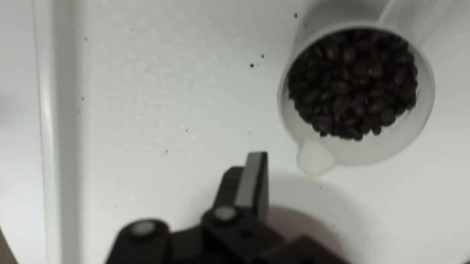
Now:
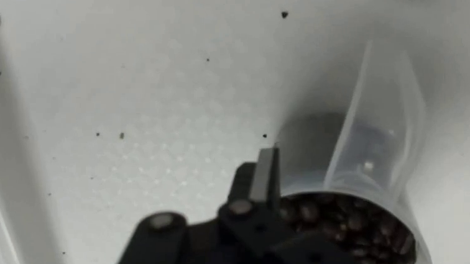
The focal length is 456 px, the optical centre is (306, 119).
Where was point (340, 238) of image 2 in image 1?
[363, 83]
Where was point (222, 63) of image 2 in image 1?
out of view
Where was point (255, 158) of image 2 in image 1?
[283, 31]
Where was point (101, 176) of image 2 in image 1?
[142, 26]
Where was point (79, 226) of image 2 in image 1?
[107, 71]
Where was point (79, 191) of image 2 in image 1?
[117, 38]
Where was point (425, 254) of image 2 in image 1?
[418, 105]
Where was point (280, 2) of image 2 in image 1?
out of view
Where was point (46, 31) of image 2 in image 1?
out of view
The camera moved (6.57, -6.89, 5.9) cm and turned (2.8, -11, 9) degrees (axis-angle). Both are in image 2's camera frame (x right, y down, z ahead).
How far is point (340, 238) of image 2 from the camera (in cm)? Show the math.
Same point in image 1: (363, 83)
Lens distortion: small
With the camera's turn undone = (363, 83) rotated by (-2.8, 11, -9) degrees = (450, 88)
Shift in y = 88 - 238 = -150 px
Pixels from centre = 88 - 119 = -31 px
Depth = (focal length * move down - pixels from centre * move ahead) / shift = (456 * (-6.89) - (-31) * 5.9) / (-150) = (-3141.84 - (-182.9)) / (-150) = -2958.94 / (-150) = 19.7 cm
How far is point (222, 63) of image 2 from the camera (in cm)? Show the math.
Same point in image 1: out of view, so can't triangulate
Depth: about 23.6 cm
